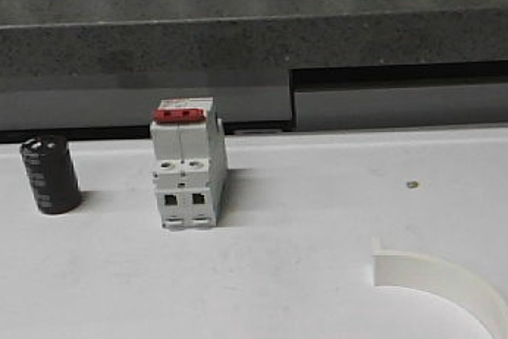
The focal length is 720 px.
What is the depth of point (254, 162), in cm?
54.0
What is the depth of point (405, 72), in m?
0.570
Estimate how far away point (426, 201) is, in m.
0.479
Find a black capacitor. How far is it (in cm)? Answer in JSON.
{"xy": [47, 160], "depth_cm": 46.8}
